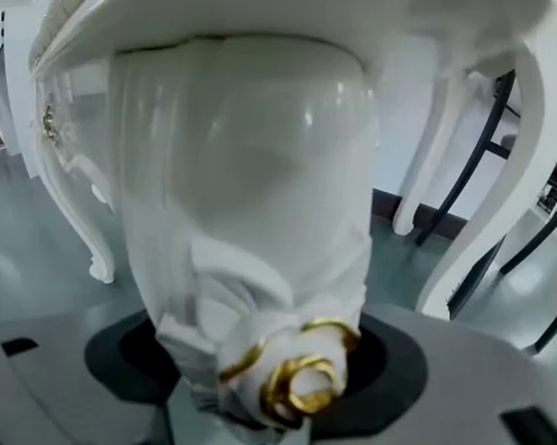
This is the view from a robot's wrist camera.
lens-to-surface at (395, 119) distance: 55.7 cm
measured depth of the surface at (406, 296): 49.5 cm
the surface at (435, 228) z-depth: 64.4 cm
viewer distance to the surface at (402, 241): 65.9 cm
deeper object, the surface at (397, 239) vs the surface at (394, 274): the surface at (397, 239)
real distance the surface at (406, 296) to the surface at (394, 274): 6.9 cm
